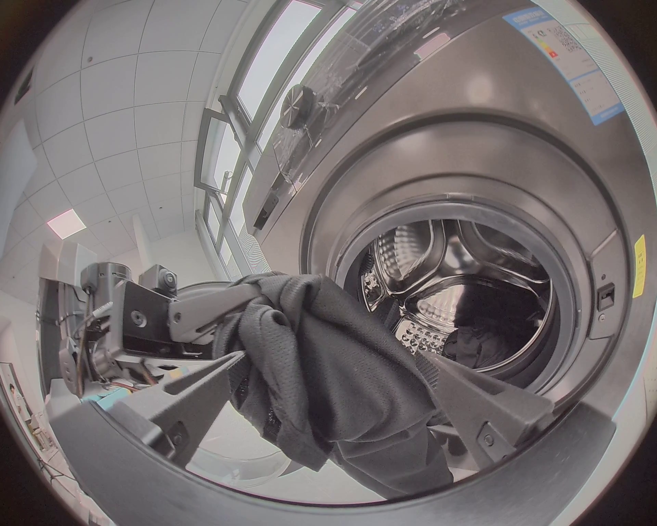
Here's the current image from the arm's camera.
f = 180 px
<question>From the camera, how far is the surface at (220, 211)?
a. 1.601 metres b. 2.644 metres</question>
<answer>b.</answer>
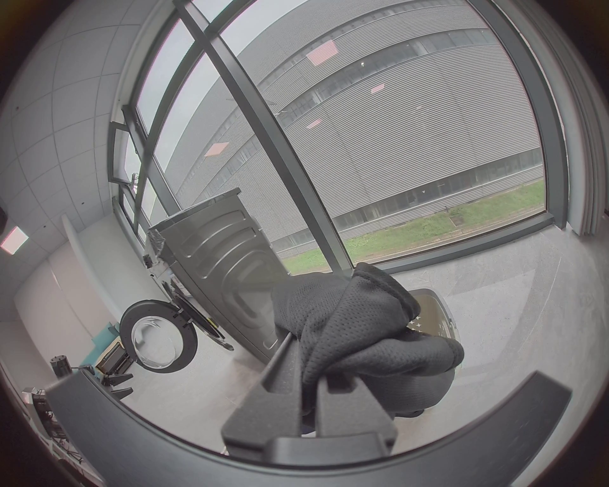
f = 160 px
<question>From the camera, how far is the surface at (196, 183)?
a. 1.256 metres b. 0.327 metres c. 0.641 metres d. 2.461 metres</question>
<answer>a.</answer>
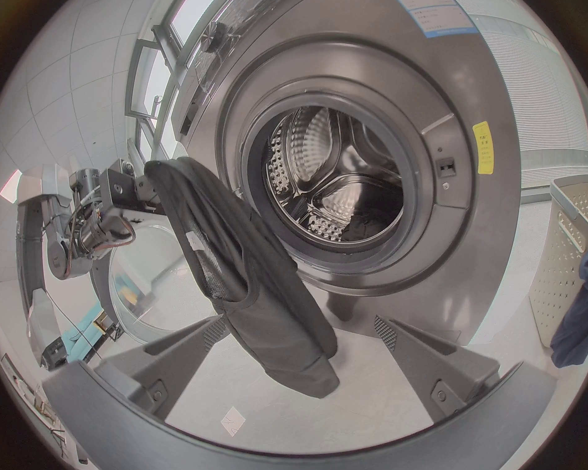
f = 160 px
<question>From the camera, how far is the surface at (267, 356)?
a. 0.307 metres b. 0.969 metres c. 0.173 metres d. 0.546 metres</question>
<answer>c.</answer>
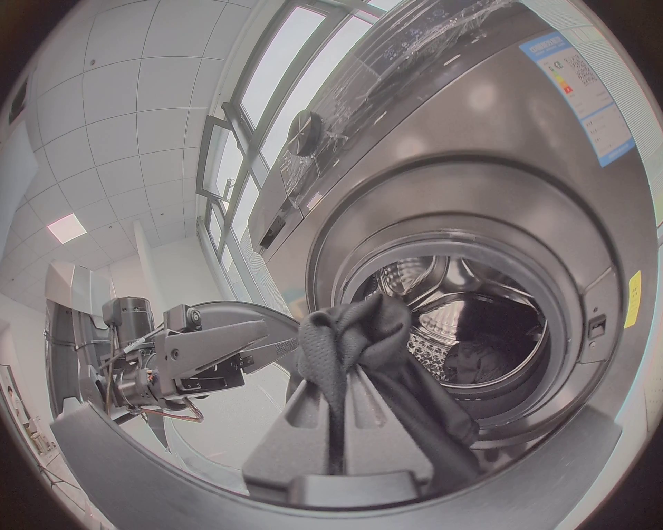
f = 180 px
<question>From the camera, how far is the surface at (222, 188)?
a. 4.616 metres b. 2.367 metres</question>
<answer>b.</answer>
